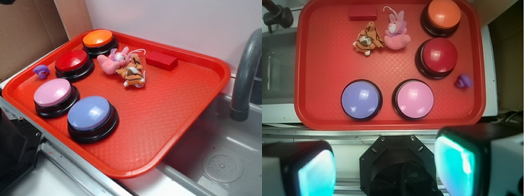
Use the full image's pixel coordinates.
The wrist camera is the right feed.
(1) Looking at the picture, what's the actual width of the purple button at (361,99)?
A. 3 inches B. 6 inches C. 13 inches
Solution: A
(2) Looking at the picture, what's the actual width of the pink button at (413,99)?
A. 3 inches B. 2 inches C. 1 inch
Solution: A
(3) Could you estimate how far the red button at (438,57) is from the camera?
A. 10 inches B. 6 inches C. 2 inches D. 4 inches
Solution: A
